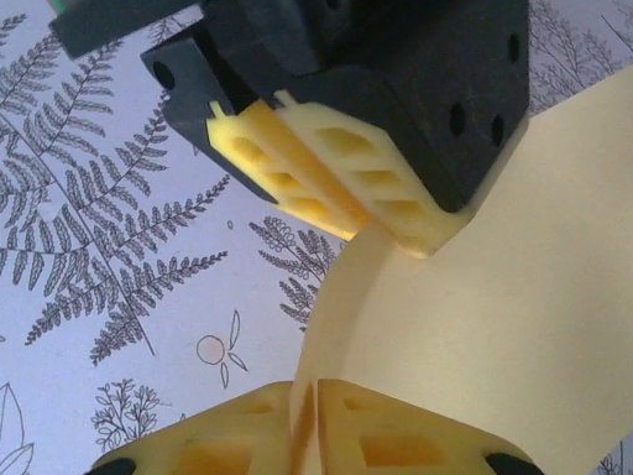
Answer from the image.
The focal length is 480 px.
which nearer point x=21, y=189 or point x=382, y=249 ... point x=382, y=249
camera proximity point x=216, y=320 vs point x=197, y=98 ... point x=197, y=98
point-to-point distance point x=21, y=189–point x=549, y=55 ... 226 mm
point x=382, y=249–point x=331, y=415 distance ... 60 mm
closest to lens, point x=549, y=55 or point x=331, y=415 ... point x=331, y=415
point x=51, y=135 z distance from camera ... 160 mm
